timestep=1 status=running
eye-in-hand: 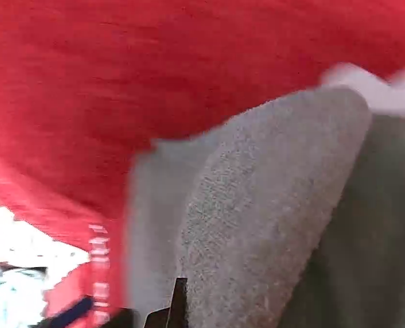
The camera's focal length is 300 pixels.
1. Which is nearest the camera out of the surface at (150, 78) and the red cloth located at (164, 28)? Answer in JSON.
{"answer": "red cloth located at (164, 28)"}
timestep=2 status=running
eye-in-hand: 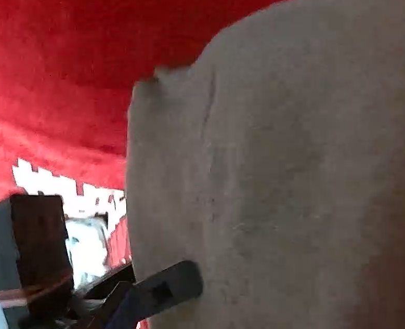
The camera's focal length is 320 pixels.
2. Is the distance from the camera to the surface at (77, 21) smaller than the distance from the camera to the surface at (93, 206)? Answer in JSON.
{"answer": true}
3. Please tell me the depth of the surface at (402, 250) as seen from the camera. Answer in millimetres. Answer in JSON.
{"answer_mm": 76}
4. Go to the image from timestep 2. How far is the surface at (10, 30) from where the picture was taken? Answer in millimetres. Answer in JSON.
{"answer_mm": 219}
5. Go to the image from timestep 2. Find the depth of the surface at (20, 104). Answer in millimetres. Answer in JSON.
{"answer_mm": 324}
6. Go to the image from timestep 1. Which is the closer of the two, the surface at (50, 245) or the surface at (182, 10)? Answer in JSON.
{"answer": "surface at (182, 10)"}
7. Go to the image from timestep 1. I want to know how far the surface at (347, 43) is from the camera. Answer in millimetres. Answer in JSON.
{"answer_mm": 197}
